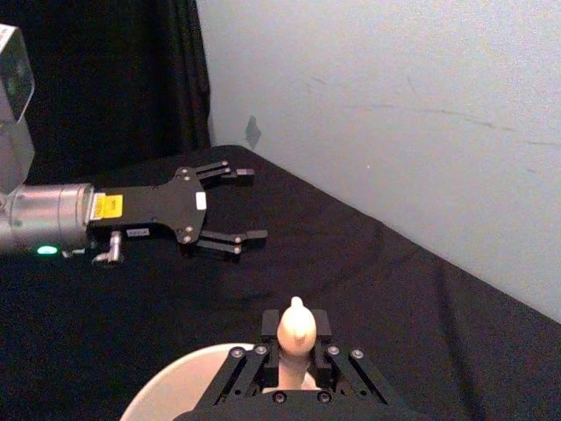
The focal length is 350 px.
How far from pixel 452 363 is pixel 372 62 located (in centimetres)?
36.3

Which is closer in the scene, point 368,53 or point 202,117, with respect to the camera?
point 368,53

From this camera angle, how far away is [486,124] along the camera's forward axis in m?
0.358

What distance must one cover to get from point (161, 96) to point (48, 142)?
279 mm

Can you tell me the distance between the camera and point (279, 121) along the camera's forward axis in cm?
67.2

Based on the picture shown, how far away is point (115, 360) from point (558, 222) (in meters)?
0.441

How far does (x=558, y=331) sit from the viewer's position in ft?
1.105

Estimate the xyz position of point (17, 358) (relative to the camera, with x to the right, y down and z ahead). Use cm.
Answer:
(-24.5, 13.8, 32.1)

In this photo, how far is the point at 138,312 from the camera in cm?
37.2

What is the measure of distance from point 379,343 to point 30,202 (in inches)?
12.89

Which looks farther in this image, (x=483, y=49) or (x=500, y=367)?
(x=483, y=49)

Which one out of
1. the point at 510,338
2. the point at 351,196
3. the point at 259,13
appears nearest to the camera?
the point at 510,338

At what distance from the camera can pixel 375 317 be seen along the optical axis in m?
0.359

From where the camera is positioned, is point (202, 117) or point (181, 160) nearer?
point (181, 160)

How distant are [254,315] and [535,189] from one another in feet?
1.018

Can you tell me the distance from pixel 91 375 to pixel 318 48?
1.657 ft

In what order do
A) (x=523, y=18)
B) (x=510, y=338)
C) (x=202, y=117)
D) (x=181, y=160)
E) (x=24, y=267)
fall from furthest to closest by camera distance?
(x=202, y=117) → (x=181, y=160) → (x=24, y=267) → (x=510, y=338) → (x=523, y=18)

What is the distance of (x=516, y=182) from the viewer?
13.78 inches

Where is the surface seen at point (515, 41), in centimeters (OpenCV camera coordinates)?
(21.8, -15.5, 31.4)

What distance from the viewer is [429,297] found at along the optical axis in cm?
38.0

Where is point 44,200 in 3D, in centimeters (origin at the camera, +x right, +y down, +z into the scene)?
(-18.6, -0.8, 27.2)

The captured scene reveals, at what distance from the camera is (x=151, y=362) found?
1.040 ft

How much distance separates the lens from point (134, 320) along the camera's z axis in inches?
14.26
